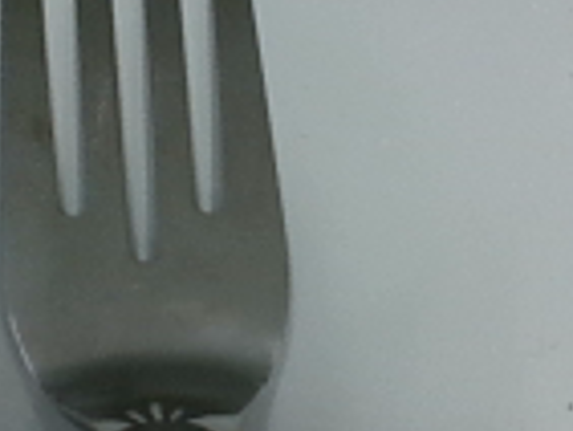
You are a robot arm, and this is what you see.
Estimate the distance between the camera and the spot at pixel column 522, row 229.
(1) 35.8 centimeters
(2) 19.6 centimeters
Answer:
2
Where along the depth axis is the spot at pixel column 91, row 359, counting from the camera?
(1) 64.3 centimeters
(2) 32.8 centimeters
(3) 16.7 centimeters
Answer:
3
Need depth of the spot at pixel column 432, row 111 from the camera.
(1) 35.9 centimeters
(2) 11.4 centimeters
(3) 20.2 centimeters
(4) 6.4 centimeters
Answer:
3
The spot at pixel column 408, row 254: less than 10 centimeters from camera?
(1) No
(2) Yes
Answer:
1
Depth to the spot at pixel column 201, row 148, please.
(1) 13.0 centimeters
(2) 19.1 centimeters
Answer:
2
